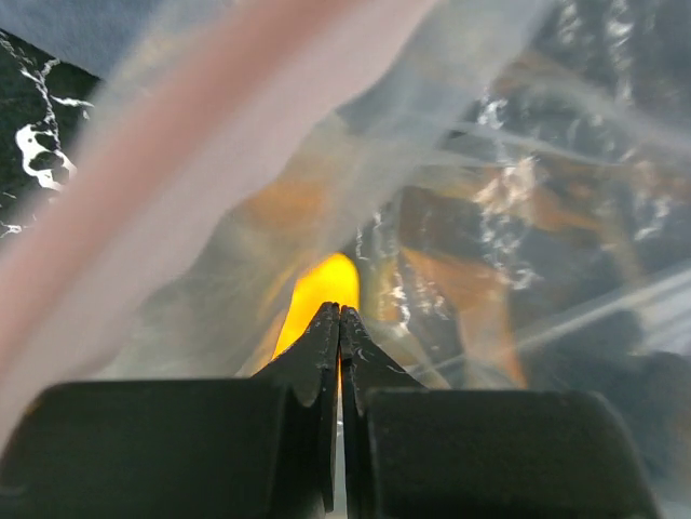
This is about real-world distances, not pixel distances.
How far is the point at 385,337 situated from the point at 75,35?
267 millimetres

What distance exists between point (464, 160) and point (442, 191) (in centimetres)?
3.1

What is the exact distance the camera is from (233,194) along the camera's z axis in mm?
304

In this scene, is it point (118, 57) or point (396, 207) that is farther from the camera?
point (396, 207)

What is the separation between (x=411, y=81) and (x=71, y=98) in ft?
0.751

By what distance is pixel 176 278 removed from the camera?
0.978 feet

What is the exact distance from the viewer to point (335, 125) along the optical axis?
32.6cm

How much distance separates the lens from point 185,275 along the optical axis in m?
0.300

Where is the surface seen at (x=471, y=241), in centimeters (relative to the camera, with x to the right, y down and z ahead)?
(9.8, -1.7, 33.3)

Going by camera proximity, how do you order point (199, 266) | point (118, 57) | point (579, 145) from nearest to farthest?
point (118, 57) → point (199, 266) → point (579, 145)

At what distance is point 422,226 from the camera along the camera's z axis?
32.0 cm

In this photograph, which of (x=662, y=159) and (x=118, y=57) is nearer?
(x=118, y=57)

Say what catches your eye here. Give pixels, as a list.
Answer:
- pink zip strip [194,151]

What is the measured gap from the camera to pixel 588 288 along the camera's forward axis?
373 millimetres

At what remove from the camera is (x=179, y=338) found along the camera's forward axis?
0.980 ft

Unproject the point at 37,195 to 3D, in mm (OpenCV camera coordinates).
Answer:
(-182, -40, 245)

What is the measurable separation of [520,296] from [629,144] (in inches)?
6.79

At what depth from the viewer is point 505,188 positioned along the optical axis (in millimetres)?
338
